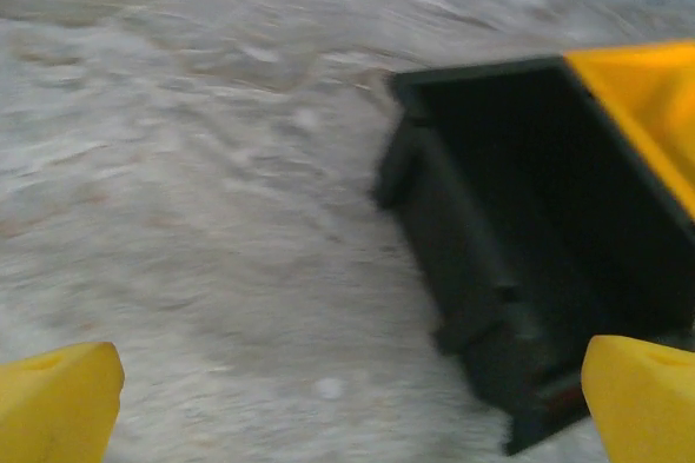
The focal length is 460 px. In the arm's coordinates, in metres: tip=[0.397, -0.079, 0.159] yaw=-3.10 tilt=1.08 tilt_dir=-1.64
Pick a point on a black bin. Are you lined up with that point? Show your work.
Black bin: pixel (550, 243)
Spot straight below the gripper: (286, 449)
Offset right in the image ~ 0.157 m
Offset up in the image ~ 0.117 m
Image right, in the arm's axes = (cos(yaw), sin(yaw)) = (cos(-3.10), sin(-3.10)) = (-0.999, -0.042)
Image up, in the arm's axes = (-sin(yaw), cos(yaw)) = (0.042, -0.999)
Move = offset right * image right + offset up * image up = 0.157 * (-0.999, -0.042) + 0.117 * (0.042, -0.999) = (-0.152, -0.123) m
Goal = tip + move = (0.397, -0.079) + (-0.152, -0.123) = (0.245, -0.202) m
Distance to move = sqrt((-0.152)**2 + (-0.123)**2) = 0.196 m
Lined up (within 0.02 m)? 0.196 >= 0.02, so no
